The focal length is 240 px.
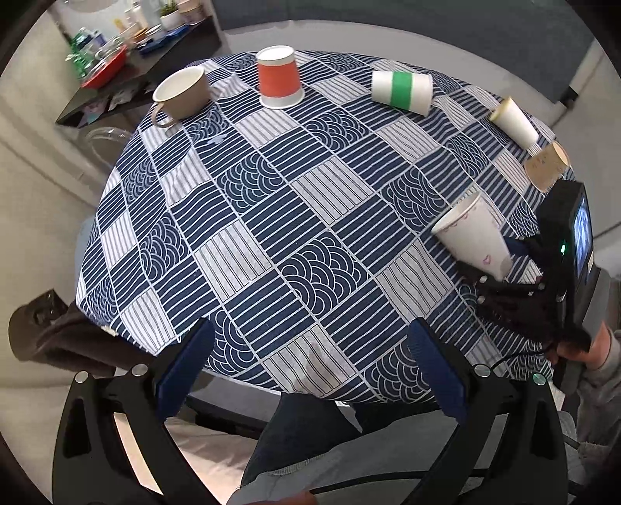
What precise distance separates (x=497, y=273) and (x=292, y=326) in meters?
0.231

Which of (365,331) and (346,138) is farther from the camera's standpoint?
(346,138)

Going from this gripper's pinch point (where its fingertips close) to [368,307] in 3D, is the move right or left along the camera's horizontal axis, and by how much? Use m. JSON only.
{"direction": "right", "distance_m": 0.062}

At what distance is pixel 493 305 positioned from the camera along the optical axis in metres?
0.167

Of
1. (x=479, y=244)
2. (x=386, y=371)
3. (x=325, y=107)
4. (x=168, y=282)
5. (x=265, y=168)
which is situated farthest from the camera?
(x=325, y=107)

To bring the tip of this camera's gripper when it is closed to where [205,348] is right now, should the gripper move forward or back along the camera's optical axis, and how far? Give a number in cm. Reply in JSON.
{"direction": "back", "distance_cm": 3.2}

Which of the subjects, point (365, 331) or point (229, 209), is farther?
point (229, 209)

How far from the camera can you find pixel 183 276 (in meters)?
0.263

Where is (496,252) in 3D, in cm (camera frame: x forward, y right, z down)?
(19.5, 19.6, -0.1)

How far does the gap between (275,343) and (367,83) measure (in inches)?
17.17

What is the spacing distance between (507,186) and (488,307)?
0.246 metres

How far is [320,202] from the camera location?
0.280m

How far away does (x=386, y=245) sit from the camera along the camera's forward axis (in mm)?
261

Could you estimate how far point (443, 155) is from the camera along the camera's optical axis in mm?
293

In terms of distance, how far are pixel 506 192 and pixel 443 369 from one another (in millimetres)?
357

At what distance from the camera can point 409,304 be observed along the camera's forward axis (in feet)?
0.794

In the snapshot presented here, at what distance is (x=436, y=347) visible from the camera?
8.2 cm

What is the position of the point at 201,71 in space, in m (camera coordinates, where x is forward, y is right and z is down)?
(0.285, -0.183, -0.306)

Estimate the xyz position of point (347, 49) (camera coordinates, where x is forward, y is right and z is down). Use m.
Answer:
(0.413, 0.090, -0.488)

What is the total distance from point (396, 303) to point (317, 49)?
0.655 meters

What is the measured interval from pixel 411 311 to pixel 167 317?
0.286 meters

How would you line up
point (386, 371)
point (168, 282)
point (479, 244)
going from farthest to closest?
point (168, 282), point (386, 371), point (479, 244)

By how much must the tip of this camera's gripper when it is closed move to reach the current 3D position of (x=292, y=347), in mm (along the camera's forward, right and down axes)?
(106, -17, 63)

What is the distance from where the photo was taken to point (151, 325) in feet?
0.809

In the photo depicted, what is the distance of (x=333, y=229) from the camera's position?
0.885ft

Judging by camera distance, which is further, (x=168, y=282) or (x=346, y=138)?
(x=346, y=138)

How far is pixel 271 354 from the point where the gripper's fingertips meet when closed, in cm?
13.3
